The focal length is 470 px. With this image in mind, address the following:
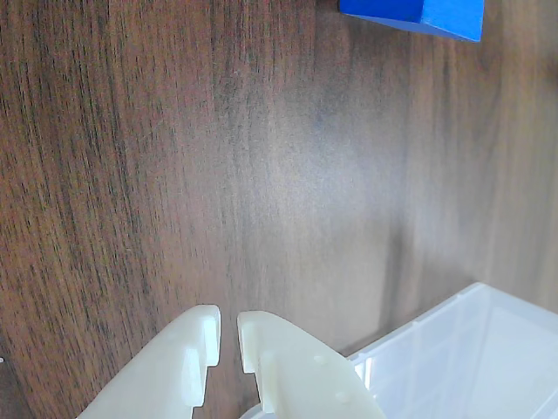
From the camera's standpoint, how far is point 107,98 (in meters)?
0.152

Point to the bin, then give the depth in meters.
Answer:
(475, 348), 0.302 meters

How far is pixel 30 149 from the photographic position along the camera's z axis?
0.144m

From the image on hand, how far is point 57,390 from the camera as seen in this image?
170 mm

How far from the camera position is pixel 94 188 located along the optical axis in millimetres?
158

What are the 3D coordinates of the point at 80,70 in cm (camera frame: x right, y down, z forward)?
(-6.1, -4.1, 14.6)

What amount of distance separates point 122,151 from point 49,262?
0.145 feet

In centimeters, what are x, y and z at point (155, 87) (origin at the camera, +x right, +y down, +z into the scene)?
(-4.1, -3.9, 16.0)

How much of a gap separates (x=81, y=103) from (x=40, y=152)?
0.020 m

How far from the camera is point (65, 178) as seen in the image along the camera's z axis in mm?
152

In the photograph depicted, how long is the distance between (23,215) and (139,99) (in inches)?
2.08

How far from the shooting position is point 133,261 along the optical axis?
0.173 metres

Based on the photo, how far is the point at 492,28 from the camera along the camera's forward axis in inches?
10.19

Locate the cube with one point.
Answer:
(419, 14)

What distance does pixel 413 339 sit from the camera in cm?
27.6
